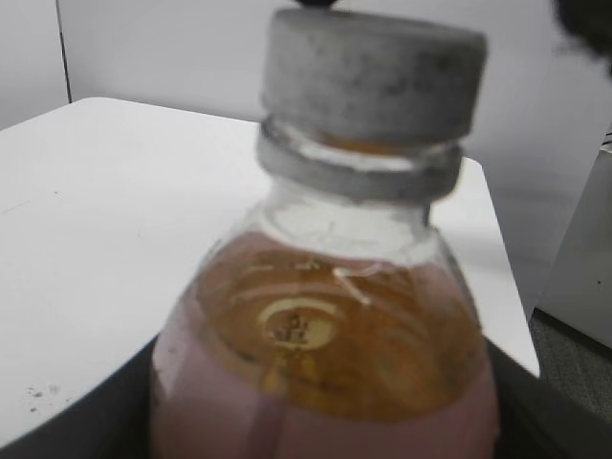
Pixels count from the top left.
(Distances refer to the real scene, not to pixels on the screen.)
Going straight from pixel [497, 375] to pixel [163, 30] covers 65.6 cm.
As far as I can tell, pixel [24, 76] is 64.0 cm from the camera.
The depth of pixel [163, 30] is 63.7 cm.
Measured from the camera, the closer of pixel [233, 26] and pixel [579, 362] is pixel [233, 26].
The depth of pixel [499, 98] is 59.0 cm.
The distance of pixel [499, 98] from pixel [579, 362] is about 80.3 cm.
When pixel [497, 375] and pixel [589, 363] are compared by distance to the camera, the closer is pixel [497, 375].
